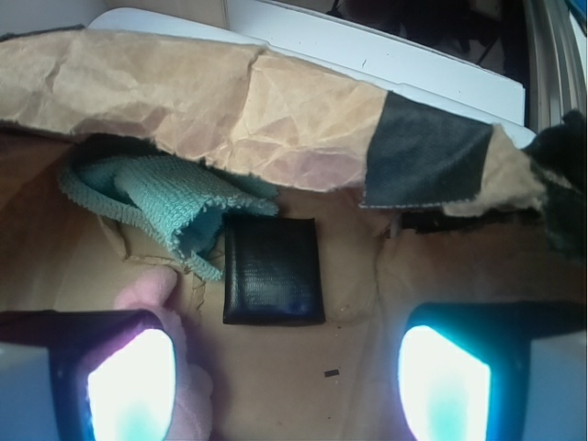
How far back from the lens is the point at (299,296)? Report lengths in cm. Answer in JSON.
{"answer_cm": 12.7}
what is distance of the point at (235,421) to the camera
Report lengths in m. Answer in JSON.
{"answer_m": 0.141}
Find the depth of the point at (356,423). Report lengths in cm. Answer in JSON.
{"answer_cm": 14.5}
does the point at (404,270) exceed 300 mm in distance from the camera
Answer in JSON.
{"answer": false}
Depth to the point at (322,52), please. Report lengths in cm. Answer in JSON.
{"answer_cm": 18.4}
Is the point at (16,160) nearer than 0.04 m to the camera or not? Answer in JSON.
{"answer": false}
